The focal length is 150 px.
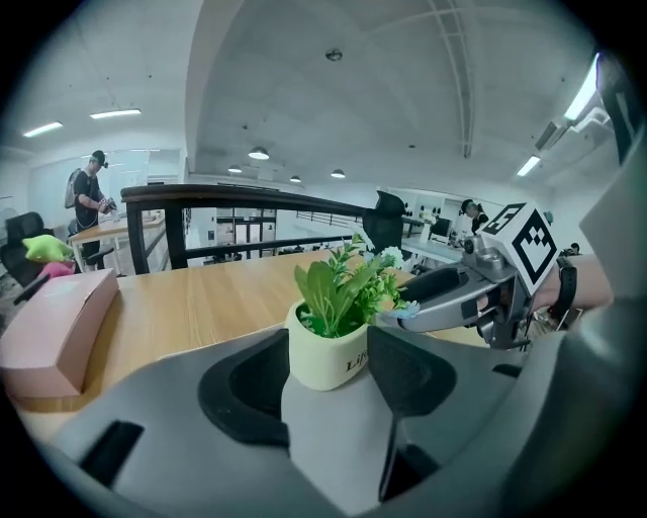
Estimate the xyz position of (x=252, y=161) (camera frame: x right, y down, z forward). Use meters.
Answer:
(-3.132, -4.027, 5.520)

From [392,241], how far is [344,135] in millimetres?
4939

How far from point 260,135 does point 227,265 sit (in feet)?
19.150

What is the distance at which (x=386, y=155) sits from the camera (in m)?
4.897

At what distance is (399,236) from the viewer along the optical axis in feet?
3.945

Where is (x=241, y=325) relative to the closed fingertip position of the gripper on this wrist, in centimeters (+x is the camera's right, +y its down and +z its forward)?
(-16.5, 7.5, 13.8)

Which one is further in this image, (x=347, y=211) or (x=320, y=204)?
(x=347, y=211)

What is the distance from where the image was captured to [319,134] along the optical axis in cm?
425.9

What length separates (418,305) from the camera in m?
0.133

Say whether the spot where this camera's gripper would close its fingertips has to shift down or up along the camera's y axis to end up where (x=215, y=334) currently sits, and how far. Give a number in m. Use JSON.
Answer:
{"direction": "down", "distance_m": 0.082}

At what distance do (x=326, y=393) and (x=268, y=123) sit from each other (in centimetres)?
560.0

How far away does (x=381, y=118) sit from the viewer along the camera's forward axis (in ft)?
10.032

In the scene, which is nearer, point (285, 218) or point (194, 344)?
point (194, 344)

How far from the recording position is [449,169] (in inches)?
154.12

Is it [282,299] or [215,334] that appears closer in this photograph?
[215,334]

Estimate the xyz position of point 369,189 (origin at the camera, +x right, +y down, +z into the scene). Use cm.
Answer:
(184.4, -281.8, 605.9)

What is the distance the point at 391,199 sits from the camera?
107.5 centimetres

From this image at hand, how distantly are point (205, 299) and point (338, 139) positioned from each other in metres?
5.986

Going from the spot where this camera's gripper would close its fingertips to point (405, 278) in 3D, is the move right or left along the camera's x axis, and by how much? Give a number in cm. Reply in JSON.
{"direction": "right", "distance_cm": 31.1}

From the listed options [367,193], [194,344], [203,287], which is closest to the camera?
[194,344]

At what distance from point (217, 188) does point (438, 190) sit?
6.287 m

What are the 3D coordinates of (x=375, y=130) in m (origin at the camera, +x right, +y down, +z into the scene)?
(1.470, -3.746, 3.662)

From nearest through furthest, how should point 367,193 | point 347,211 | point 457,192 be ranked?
1. point 347,211
2. point 457,192
3. point 367,193

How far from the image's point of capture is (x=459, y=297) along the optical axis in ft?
0.361

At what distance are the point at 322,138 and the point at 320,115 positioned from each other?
1305mm

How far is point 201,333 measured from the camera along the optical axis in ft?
0.676

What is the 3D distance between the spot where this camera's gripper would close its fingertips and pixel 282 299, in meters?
0.265
